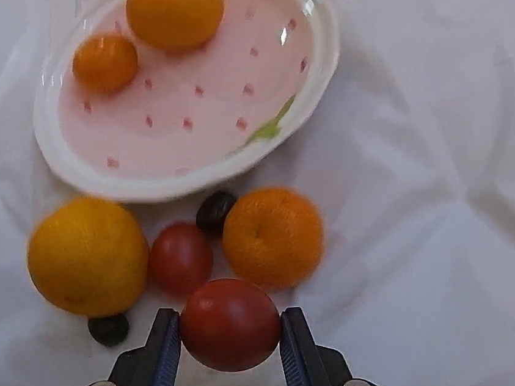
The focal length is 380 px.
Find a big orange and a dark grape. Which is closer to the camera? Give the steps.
Big orange: pixel (273, 227), depth ≈ 15.3 cm
Dark grape: pixel (215, 207), depth ≈ 18.3 cm
Compare the depths: 15.3 < 18.3
Closer: big orange
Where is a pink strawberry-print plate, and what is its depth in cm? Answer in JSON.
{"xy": [199, 116], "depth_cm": 21.7}
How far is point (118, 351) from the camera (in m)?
0.18
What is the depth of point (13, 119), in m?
0.25
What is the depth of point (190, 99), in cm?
22.3
